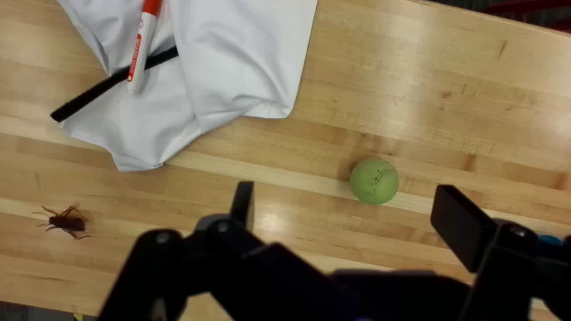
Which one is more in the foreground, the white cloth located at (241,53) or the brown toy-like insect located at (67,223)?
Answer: white cloth
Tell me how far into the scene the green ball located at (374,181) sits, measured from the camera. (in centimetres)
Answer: 43.4
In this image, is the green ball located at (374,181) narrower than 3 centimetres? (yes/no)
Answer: no
